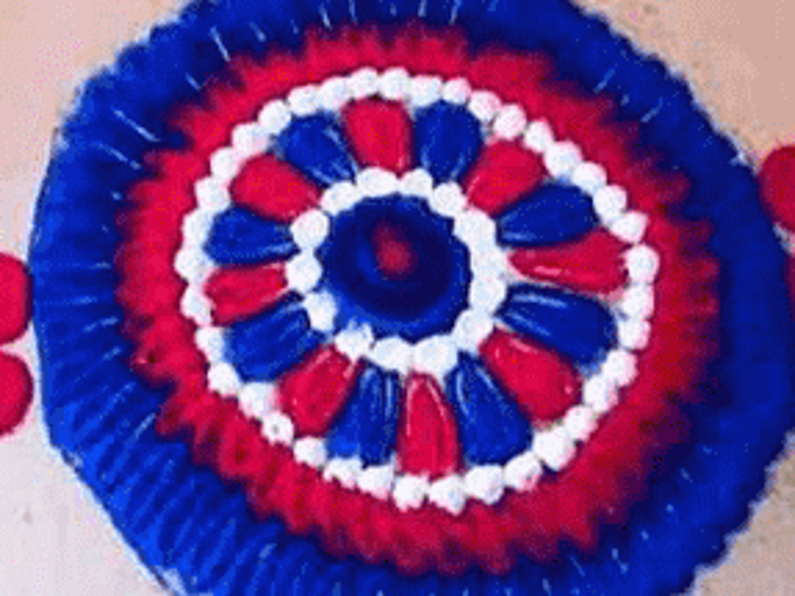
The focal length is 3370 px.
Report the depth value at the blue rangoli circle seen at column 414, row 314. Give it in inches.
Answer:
Roughly 46.2 in.
